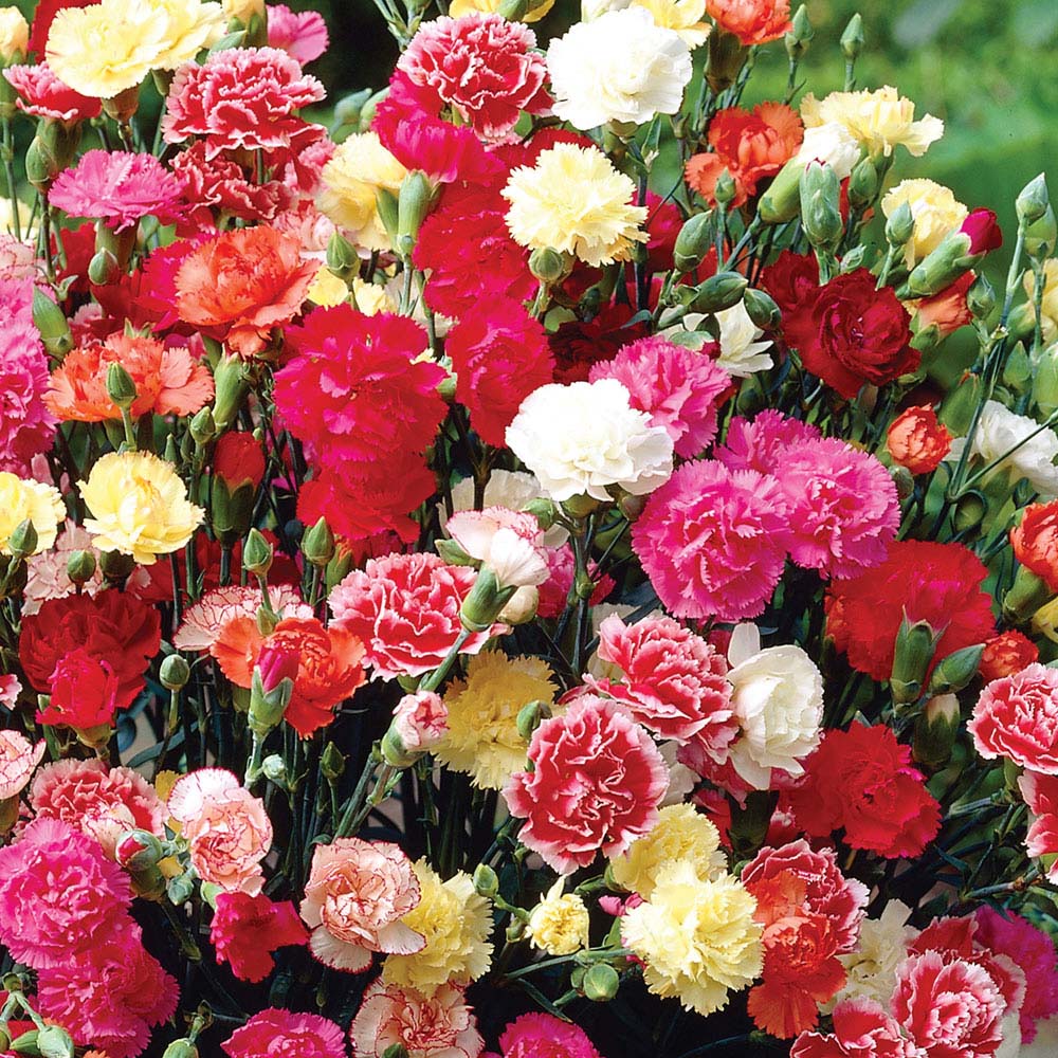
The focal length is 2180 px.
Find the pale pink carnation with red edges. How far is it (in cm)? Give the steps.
Position in the image: (595, 789)
Edge pixels: (548, 865), (626, 711)
Span in pixels = sqrt((626 - 548)**2 + (865 - 711)**2) = 173 px
Actual span ~ 5.1 cm
Depth = focal length * actual span / span in pixels = 2180 * 5.1 / 173 = 64.3 cm
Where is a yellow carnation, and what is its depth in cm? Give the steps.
Position in the image: (695, 937)
Edge pixels: (662, 868), (726, 1002)
Span in pixels = sqrt((726 - 662)**2 + (1002 - 868)**2) = 148 px
Actual span ~ 4.3 cm
Depth = focal length * actual span / span in pixels = 2180 * 4.3 / 148 = 63.3 cm
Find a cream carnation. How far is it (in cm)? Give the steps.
Position in the image: (589, 440)
Edge pixels: (513, 421), (670, 461)
Span in pixels = sqrt((670 - 513)**2 + (461 - 421)**2) = 162 px
Actual span ~ 4.8 cm
Depth = focal length * actual span / span in pixels = 2180 * 4.8 / 162 = 64.6 cm
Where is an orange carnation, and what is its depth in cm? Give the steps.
Position in the image: (144, 367)
Edge pixels: (49, 384), (212, 376)
Span in pixels = sqrt((212 - 49)**2 + (384 - 376)**2) = 163 px
Actual span ~ 5.3 cm
Depth = focal length * actual span / span in pixels = 2180 * 5.3 / 163 = 70.9 cm
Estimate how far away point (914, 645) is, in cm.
67.9
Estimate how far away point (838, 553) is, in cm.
67.2
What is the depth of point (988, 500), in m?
0.760
